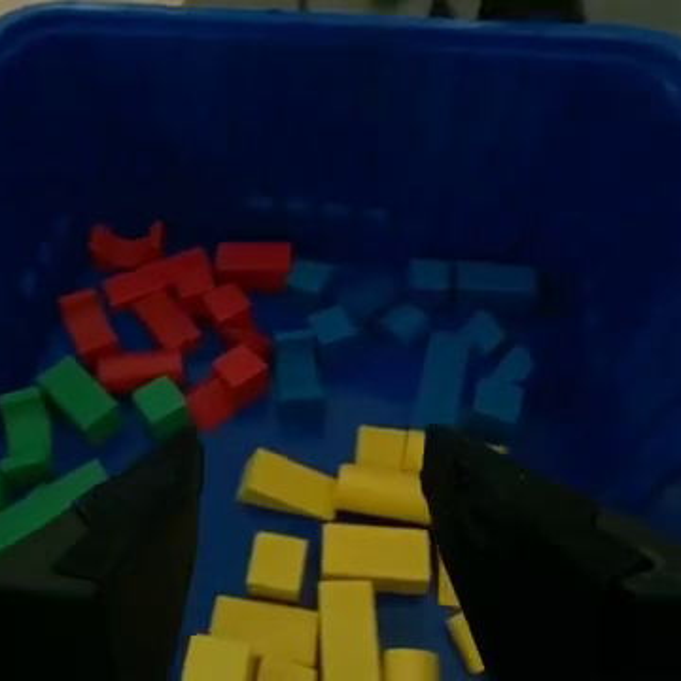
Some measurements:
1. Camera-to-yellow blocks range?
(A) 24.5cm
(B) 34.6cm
(B)
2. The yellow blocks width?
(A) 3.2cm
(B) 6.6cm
(A)
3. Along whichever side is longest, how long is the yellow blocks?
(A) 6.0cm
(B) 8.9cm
(A)
